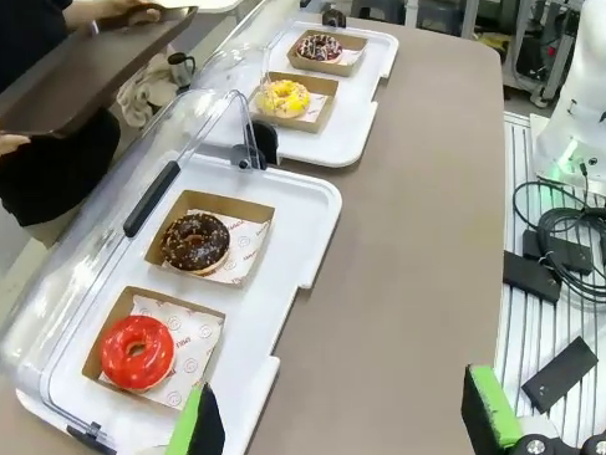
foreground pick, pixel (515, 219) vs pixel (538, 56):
Pixel (515, 219).
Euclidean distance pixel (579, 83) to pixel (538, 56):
1839 millimeters.
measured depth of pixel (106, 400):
467 millimeters.
